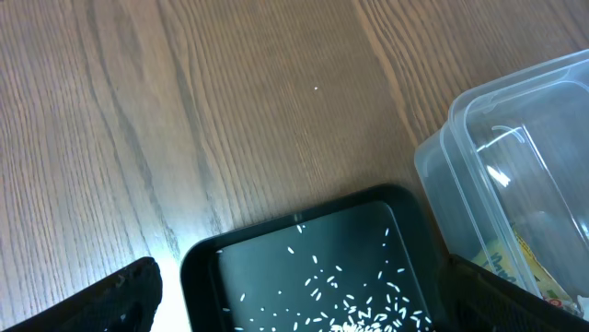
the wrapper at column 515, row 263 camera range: 6.5 in
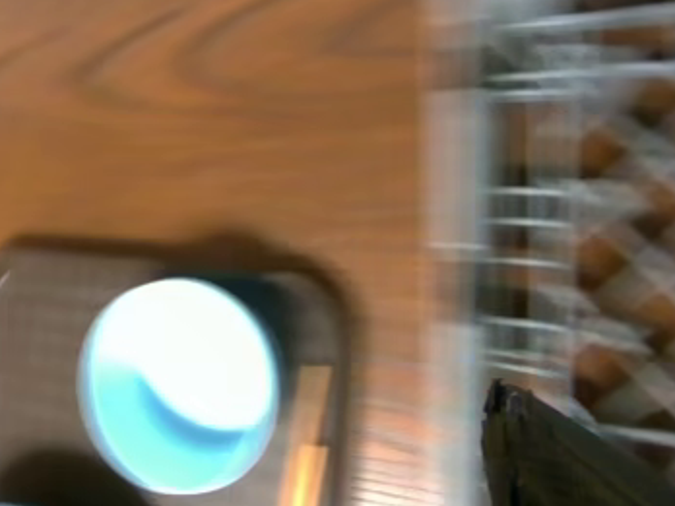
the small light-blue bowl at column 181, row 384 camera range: 15.9 in
